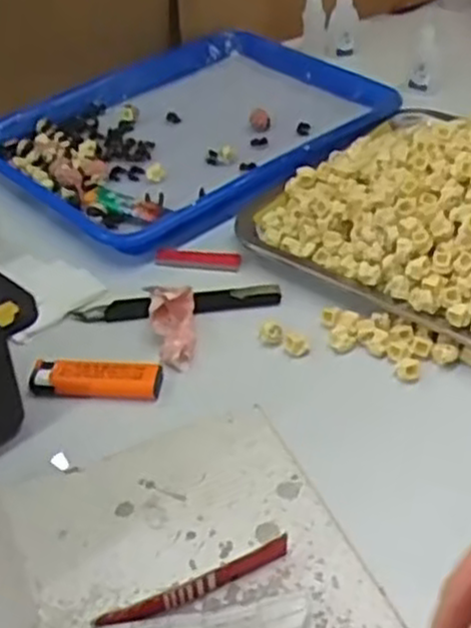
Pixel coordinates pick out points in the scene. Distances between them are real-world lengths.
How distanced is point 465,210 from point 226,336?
17.7cm

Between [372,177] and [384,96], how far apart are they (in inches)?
8.05

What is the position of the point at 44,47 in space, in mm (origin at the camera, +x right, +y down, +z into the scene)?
(-182, -254, 779)

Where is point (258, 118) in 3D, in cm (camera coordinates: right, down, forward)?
(2.1, -17.9, 73.2)

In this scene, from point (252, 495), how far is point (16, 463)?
14.1 centimetres

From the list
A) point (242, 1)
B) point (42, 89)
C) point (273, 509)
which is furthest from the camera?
point (242, 1)

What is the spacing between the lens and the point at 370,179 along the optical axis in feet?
1.88

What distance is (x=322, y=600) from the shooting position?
37.3cm

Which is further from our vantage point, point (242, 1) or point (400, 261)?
point (242, 1)

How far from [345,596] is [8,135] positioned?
537 millimetres

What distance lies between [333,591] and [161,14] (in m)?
0.66

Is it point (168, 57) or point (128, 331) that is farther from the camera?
point (168, 57)

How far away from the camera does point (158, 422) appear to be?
18.89 inches

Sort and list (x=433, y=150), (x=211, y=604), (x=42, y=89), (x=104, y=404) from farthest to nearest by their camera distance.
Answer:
(x=42, y=89) → (x=433, y=150) → (x=104, y=404) → (x=211, y=604)

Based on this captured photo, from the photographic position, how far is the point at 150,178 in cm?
67.5

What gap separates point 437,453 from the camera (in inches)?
18.44

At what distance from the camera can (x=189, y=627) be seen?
1.186 feet

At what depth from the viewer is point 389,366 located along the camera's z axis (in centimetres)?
49.5

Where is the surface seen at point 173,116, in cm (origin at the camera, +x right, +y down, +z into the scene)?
(-5.8, -18.8, 76.6)

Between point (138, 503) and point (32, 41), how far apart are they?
0.51 meters

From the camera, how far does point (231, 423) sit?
47.2cm

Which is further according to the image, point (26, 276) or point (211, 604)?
point (26, 276)

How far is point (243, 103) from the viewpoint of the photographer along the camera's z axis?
79.2 cm
